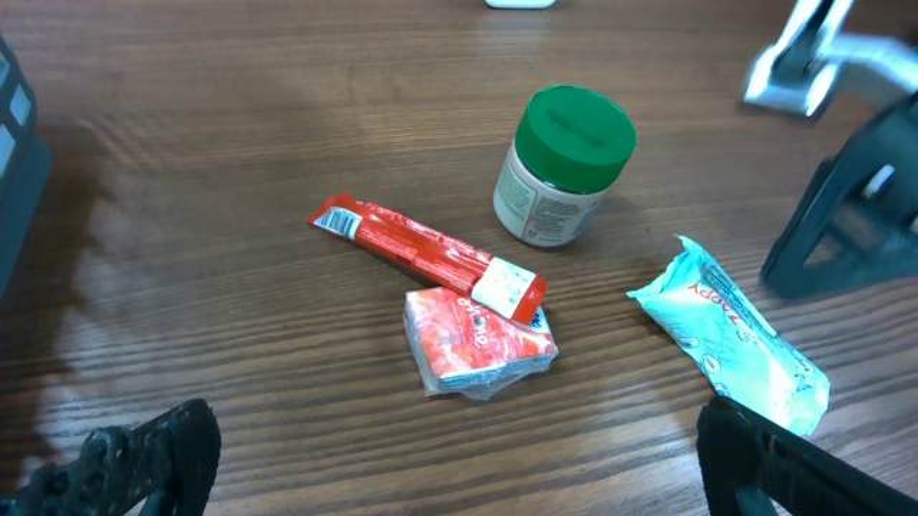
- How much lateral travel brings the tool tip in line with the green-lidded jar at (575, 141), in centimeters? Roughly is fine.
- Something like 6 cm right.
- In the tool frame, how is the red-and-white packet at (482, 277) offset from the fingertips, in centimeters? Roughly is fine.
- Move 1 cm right, 5 cm down and 15 cm forward.
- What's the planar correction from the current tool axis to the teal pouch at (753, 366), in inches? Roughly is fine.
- To line the gripper up with the teal pouch at (753, 366) in its own frame, it should move 7 in right and 4 in down.
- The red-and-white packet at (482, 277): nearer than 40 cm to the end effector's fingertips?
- Yes.
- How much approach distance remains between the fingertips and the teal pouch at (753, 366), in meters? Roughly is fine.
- About 0.15 m, forward only.
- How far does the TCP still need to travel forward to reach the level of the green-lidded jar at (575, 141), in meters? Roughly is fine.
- 0.19 m forward.
